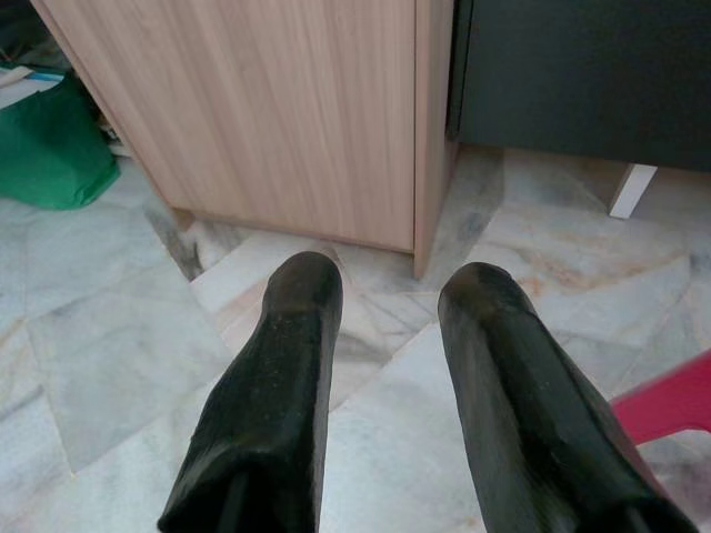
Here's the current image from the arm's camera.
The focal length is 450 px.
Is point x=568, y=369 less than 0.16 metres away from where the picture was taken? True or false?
True
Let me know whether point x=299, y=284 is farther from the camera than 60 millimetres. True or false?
True
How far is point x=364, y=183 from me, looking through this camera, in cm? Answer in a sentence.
Point x=364, y=183 has a depth from the camera of 73.2 centimetres.
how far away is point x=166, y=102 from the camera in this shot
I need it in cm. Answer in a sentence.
In camera coordinates, point x=166, y=102 has a depth of 72.0 centimetres.
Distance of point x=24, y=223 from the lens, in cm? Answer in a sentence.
Relative to the camera, point x=24, y=223 sits at a depth of 110.3 centimetres.
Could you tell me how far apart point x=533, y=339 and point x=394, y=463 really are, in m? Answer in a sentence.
A straight line from point x=533, y=339 to point x=394, y=463 would be 0.699 metres long.
